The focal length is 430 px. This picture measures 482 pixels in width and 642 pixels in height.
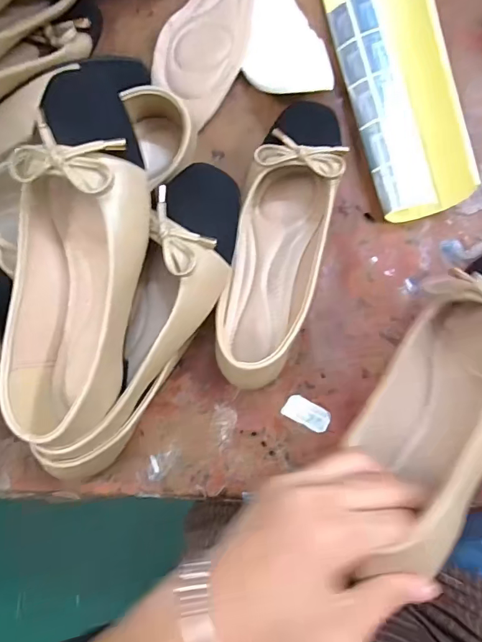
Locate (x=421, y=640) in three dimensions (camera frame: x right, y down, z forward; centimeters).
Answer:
(15.1, 26.6, 35.3)

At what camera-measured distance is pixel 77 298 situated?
0.326 meters

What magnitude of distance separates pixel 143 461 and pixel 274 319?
16.9cm

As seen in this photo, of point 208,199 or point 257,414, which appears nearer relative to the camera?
point 208,199

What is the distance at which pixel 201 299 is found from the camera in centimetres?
32.4

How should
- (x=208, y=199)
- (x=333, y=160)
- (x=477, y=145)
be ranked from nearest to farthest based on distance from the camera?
(x=208, y=199)
(x=333, y=160)
(x=477, y=145)

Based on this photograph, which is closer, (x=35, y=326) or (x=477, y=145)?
(x=35, y=326)

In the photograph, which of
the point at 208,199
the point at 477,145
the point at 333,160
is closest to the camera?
the point at 208,199

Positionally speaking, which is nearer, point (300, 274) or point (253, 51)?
point (300, 274)

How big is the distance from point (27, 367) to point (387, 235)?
30.6cm

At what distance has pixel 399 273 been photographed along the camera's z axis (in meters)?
0.370

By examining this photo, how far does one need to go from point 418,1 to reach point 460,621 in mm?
541

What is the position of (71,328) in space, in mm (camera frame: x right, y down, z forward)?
(-126, 6, 330)

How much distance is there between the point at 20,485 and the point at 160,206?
280 millimetres

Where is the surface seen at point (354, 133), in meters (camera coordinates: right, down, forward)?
(0.103, -0.169, 0.390)

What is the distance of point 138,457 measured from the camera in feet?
1.261

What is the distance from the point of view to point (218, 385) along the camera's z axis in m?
0.380

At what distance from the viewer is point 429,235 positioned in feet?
1.230

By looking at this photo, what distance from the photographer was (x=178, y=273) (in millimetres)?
305

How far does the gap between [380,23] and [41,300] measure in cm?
37.1

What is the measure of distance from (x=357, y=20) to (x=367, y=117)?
94 mm

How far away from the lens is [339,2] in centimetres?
39.8

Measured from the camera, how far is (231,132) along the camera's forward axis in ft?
1.377
